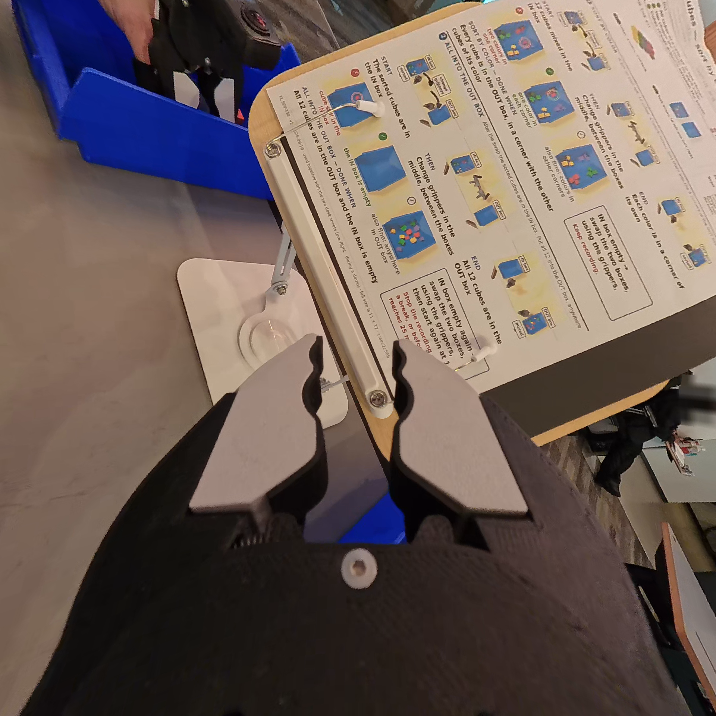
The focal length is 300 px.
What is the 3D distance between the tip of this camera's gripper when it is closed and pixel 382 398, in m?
0.065

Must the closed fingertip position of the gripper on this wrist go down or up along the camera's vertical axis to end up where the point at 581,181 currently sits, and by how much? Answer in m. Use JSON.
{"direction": "up", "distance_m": 0.127}

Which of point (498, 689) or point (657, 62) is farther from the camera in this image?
point (657, 62)

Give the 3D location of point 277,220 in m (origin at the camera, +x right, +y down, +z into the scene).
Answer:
(-0.119, -0.205, 0.446)

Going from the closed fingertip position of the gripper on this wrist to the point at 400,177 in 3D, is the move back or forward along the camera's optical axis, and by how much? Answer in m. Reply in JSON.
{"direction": "forward", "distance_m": 0.085}

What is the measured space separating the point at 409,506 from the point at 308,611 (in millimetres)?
35

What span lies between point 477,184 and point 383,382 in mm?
166

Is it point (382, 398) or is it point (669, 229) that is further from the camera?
point (669, 229)

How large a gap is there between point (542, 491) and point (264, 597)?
0.195ft

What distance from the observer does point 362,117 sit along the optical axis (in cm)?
23.4

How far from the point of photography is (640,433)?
3082 mm

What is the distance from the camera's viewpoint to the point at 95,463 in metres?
0.228

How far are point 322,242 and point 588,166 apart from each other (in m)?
0.212

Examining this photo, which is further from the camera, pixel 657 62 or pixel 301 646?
pixel 657 62

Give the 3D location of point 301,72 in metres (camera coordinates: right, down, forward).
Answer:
(-0.045, -0.228, 0.239)

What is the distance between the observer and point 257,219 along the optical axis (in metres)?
0.421

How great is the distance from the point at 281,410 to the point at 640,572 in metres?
2.518

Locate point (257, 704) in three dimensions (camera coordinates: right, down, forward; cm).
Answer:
(-1.3, 4.3, 3.8)

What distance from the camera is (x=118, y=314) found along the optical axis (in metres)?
0.271

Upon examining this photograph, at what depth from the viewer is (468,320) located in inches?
8.69

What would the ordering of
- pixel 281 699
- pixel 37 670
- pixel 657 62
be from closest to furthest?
pixel 281 699, pixel 37 670, pixel 657 62

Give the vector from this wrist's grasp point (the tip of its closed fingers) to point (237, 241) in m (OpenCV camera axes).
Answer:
(-0.155, -0.141, 0.240)

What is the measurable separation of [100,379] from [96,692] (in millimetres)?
276

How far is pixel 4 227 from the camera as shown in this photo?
241mm

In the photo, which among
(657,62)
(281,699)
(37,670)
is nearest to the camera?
(281,699)

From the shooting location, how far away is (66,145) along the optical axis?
29.1 centimetres

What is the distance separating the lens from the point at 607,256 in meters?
0.223
